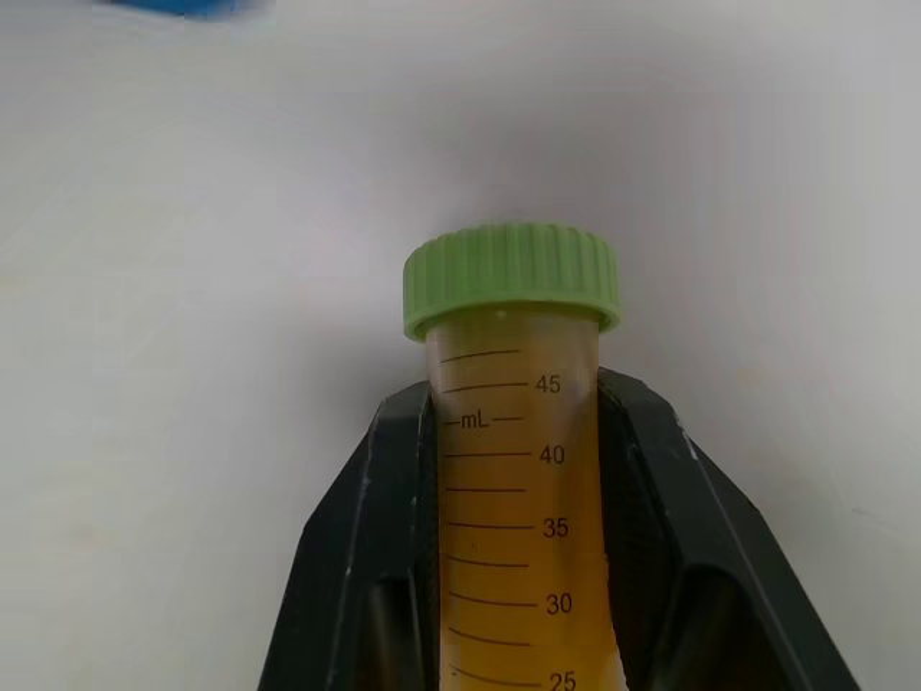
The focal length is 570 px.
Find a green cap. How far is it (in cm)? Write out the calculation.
Pixel: (510, 262)
Endpoints: (403, 285), (616, 273)
Apparent size = √((616 − 403)² + (285 − 273)²) = 213 px
Real size ≈ 3.3 cm
Depth = focal length × real size / apparent size = 570 × 3.3 / 213 = 8.8 cm
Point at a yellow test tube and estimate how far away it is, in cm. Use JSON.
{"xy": [510, 303], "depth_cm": 8.2}
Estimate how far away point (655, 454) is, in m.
0.070
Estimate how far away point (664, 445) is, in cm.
7.1
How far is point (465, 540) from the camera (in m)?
0.082
